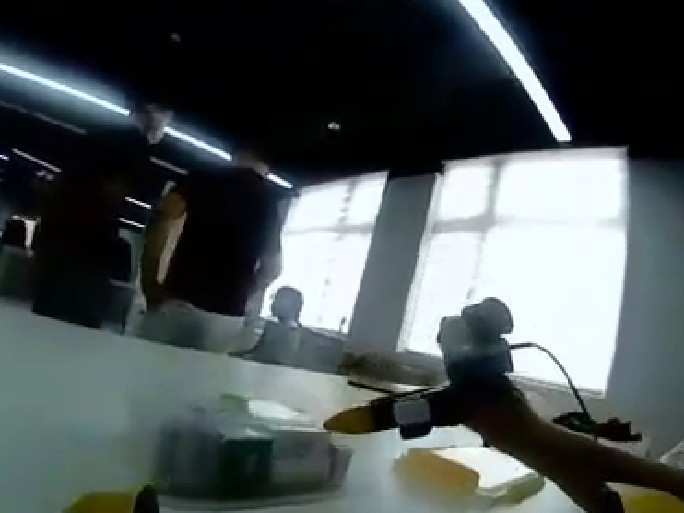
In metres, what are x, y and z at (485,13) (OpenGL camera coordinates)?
(0.652, 1.221, -1.554)

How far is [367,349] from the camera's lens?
350.7 centimetres

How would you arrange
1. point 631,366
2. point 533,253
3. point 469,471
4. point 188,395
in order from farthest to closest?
point 533,253 → point 631,366 → point 188,395 → point 469,471

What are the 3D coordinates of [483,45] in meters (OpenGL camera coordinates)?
(0.947, 1.540, -2.355)

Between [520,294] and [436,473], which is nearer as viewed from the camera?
[436,473]

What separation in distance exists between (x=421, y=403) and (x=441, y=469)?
190 millimetres

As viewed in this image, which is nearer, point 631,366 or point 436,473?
point 436,473

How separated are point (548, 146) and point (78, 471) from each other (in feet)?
11.04

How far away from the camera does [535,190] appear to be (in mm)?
2804

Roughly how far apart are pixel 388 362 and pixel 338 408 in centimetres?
242.4

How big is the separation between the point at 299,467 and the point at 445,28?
9.100ft

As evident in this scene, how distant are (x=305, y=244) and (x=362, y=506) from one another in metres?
4.59

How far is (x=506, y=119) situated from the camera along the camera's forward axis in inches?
121.90

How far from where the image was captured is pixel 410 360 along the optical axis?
315.2 cm

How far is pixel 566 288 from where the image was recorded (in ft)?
7.76

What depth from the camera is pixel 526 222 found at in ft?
9.12

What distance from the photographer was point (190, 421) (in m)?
0.28

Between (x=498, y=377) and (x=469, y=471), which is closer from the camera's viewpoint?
(x=498, y=377)

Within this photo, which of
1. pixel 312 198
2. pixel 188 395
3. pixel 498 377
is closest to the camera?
pixel 498 377

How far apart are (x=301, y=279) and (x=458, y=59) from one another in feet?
9.98

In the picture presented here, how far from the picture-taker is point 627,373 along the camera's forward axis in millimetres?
1832

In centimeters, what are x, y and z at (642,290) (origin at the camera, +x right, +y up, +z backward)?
(188.7, -15.7, -192.4)

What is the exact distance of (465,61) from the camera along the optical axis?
2.59m
